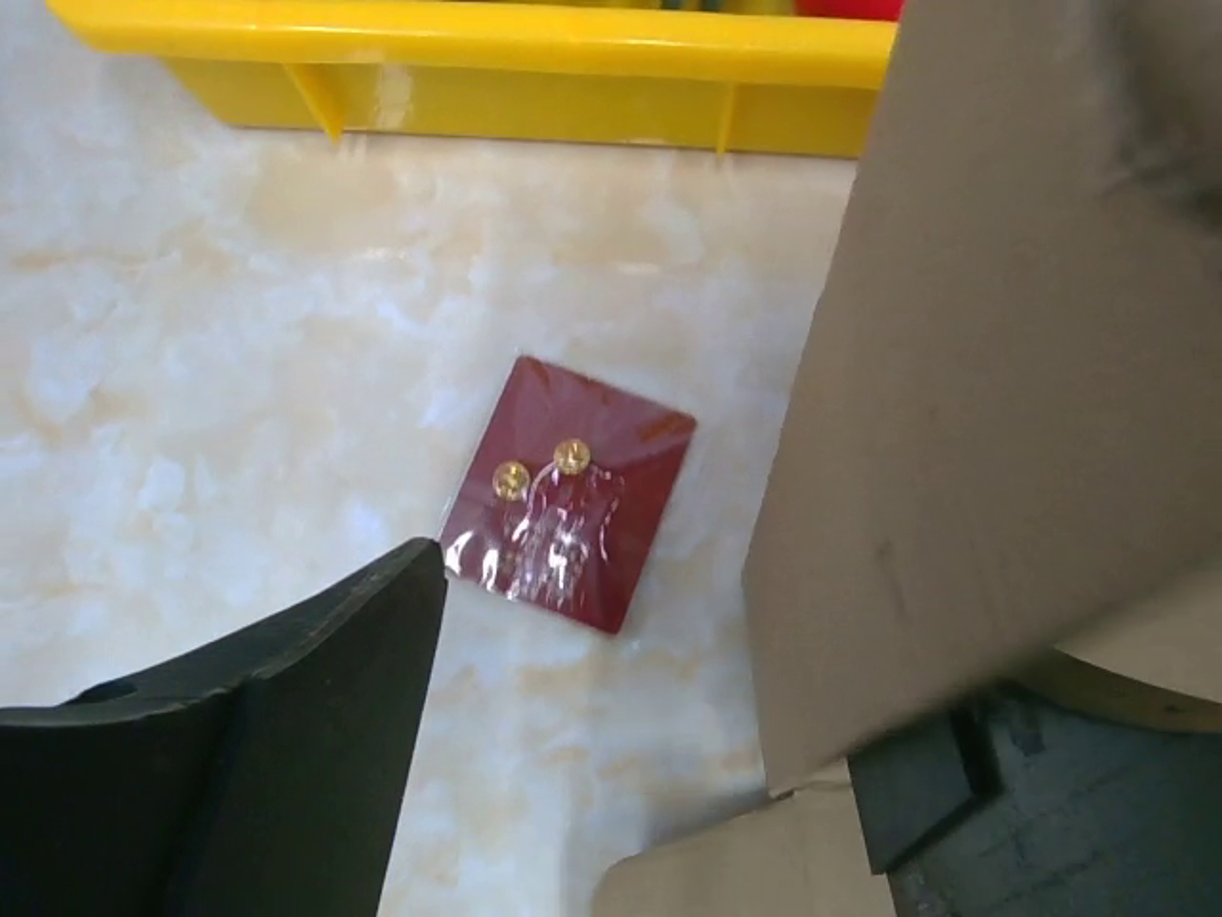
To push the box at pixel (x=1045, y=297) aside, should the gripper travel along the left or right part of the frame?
right
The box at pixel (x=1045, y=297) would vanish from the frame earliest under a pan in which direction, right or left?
left
